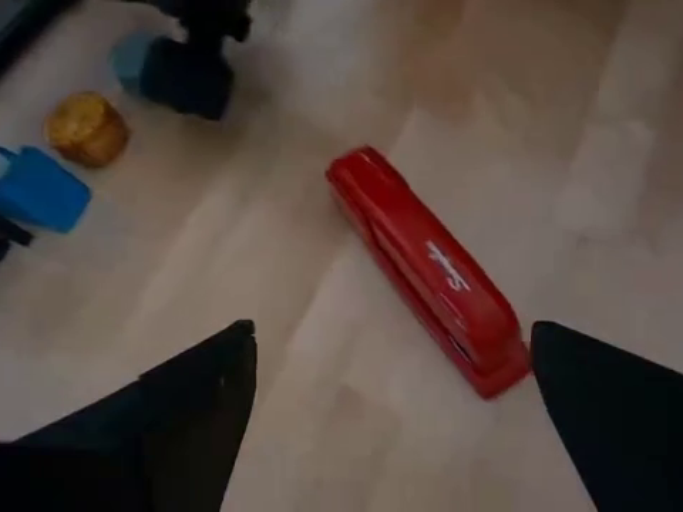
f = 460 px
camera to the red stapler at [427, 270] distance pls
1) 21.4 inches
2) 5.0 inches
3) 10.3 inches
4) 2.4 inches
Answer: 3
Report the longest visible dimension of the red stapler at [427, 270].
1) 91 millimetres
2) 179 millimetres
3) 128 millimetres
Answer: 2
